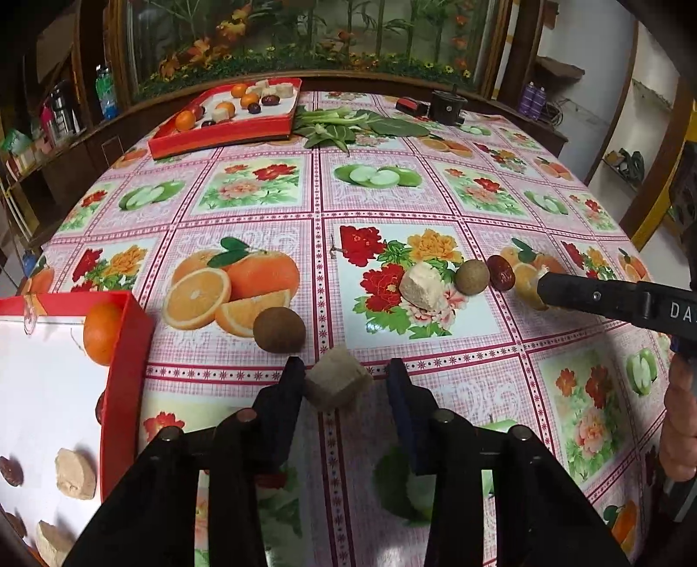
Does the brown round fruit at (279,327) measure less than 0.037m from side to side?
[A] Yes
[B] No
[A]
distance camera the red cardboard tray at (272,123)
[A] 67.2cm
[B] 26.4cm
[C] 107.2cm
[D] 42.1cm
[B]
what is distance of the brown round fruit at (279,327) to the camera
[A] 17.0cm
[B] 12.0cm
[B]
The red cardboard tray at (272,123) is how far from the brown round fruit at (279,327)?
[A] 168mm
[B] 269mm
[B]
